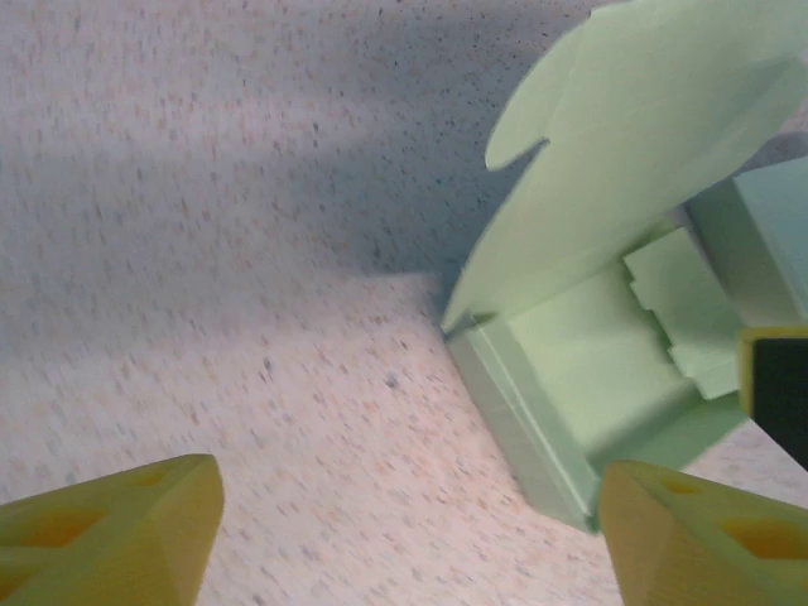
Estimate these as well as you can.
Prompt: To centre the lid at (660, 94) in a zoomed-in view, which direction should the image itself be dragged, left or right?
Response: left

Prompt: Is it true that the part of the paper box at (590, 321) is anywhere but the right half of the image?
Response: no

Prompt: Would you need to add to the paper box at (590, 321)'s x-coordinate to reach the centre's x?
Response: no

